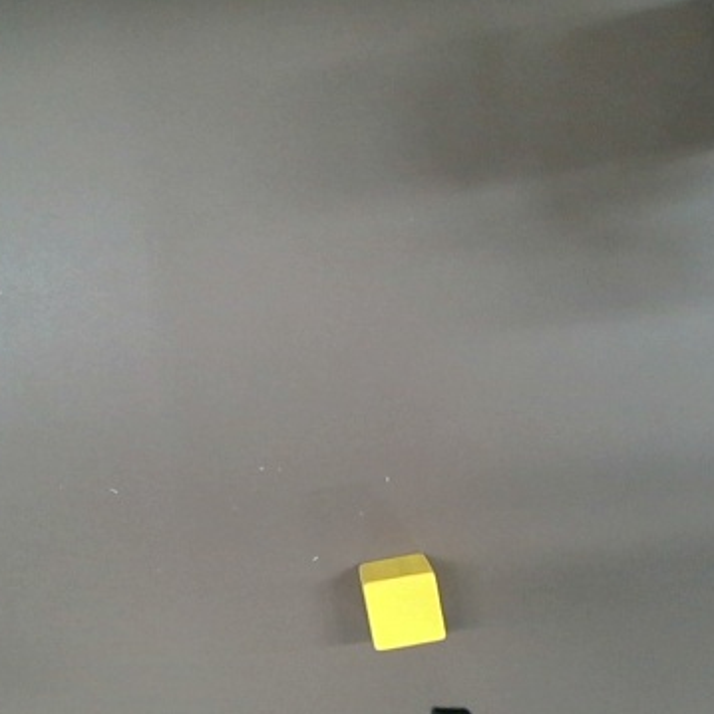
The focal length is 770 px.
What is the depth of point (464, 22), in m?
0.51
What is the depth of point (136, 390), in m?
0.56
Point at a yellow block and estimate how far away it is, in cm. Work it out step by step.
Location: (402, 603)
Edges: (395, 558), (411, 646)
Size in pixels = √((411 - 395)² + (646 - 558)²) = 89 px
True size ≈ 6.2 cm
Distance from the camera = focal length × true size / size in pixels = 770 × 6.2 / 89 = 53.6 cm
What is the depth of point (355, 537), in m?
0.57
